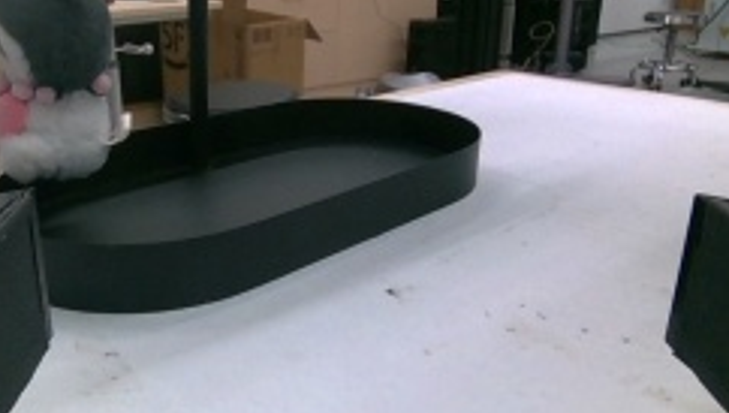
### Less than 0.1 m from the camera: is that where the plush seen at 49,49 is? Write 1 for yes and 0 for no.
0

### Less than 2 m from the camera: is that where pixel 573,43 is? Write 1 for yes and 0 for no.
0

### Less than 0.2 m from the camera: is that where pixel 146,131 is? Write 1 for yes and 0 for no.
0

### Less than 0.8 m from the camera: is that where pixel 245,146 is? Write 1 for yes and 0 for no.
1

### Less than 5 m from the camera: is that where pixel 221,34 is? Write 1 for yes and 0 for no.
1

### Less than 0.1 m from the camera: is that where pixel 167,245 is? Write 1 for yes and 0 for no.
0

